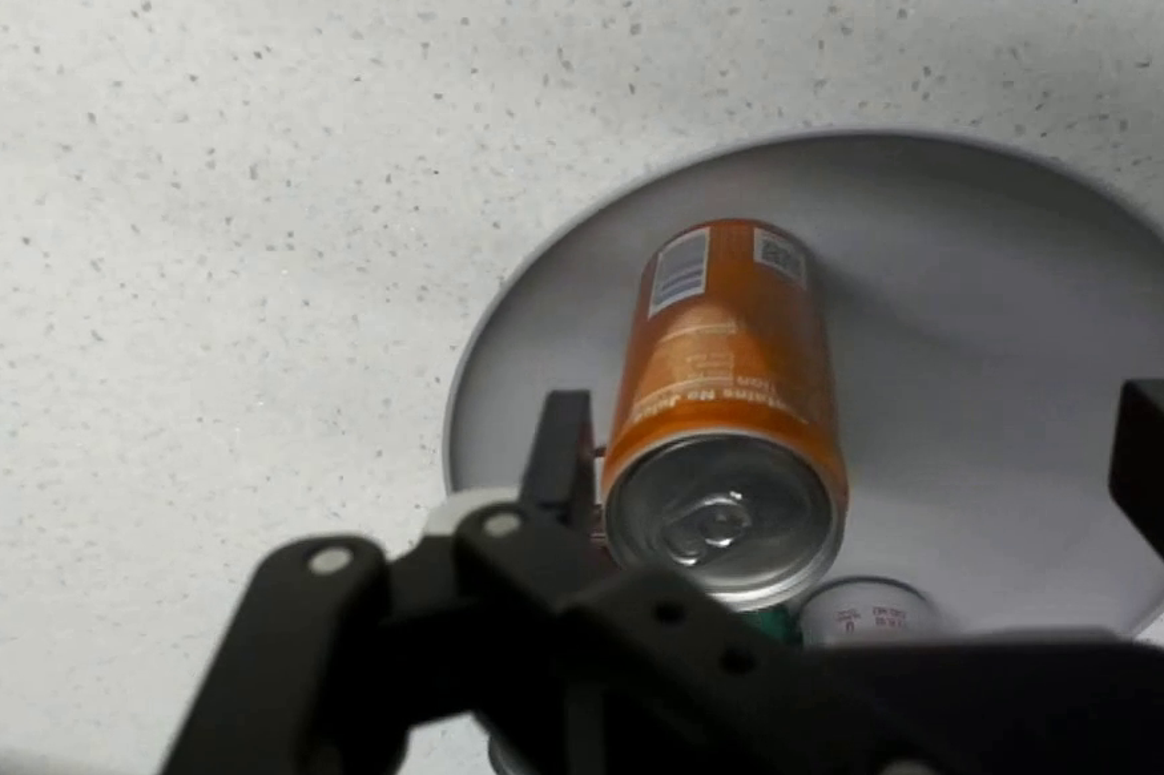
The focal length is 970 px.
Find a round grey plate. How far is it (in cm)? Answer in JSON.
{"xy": [1014, 294], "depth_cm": 29.9}
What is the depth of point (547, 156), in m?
0.29
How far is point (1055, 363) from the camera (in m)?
0.31
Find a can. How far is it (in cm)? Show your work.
Position in the image: (724, 467)
Endpoints: (619, 390), (837, 433)
Span in pixels = sqrt((837 - 619)^2 + (433 - 390)^2) = 222 px
Real span: about 5.3 cm
Distance = focal length * real span / span in pixels = 970 * 5.3 / 222 = 23.2 cm
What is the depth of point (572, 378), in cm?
32.5
